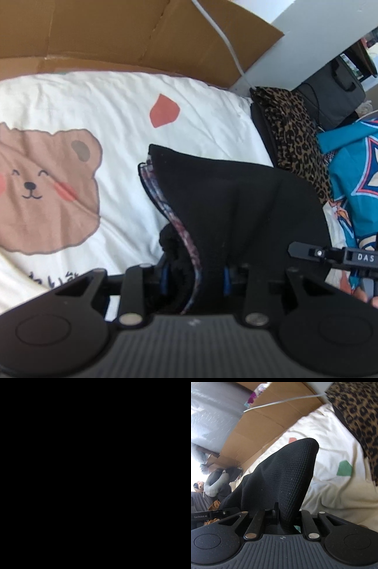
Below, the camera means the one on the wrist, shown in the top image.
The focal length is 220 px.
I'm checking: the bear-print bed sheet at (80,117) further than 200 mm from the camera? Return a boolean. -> True
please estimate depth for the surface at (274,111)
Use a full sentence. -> The estimated depth of the surface at (274,111) from the camera is 412 mm.
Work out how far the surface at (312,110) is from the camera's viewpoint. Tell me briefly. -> The surface at (312,110) is at a depth of 756 mm.
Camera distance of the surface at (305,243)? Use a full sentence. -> From the viewpoint of this photo, the surface at (305,243) is 219 mm away.
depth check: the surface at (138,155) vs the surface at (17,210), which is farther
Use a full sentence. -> Between the surface at (17,210) and the surface at (138,155), the one that lies farther from the camera is the surface at (138,155).
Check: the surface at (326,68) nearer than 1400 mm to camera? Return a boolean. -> True
